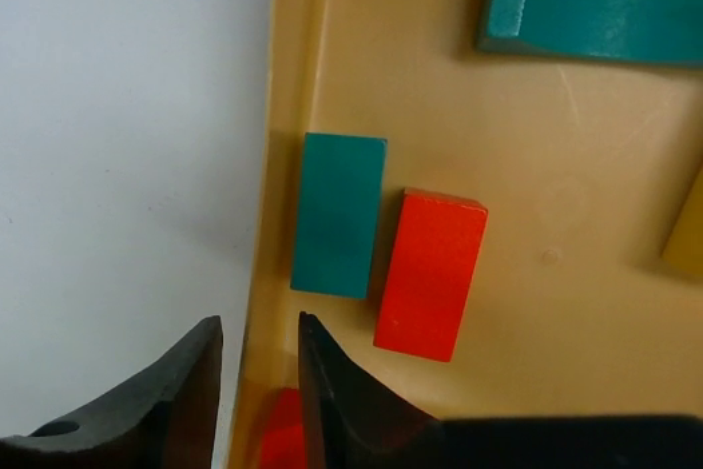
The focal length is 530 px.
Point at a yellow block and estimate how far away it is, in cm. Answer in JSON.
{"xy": [683, 251], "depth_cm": 16.5}
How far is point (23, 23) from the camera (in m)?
0.198
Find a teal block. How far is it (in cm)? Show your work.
Pixel: (342, 165)
Edge pixels: (329, 293), (346, 137)
Span in the image = √((346 − 329)² + (293 − 137)²) = 157 px
Actual span ≈ 4.9 cm
Distance = focal length × actual span / span in the image = 530 × 4.9 / 157 = 16.5 cm
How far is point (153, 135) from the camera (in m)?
0.197
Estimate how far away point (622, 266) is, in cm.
17.4
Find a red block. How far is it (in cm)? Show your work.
Pixel: (440, 229)
Edge pixels: (412, 355), (447, 197)
Span in the image = √((447 − 412)² + (355 − 197)²) = 162 px
Actual span ≈ 5.3 cm
Distance = focal length × actual span / span in the image = 530 × 5.3 / 162 = 17.3 cm
